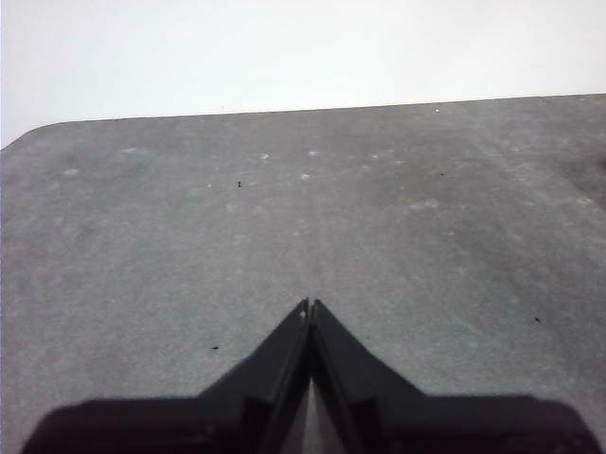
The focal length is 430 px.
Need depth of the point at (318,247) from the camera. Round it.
Approximately 15 in

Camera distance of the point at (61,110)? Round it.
Approximately 27 in

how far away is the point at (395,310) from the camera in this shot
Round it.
Approximately 12 in

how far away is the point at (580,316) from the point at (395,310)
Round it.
Approximately 5 in

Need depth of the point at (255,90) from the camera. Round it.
Approximately 28 in

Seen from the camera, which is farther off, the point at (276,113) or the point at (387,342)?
The point at (276,113)

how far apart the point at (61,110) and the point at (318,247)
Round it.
Approximately 22 in

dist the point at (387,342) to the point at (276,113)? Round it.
Approximately 21 in

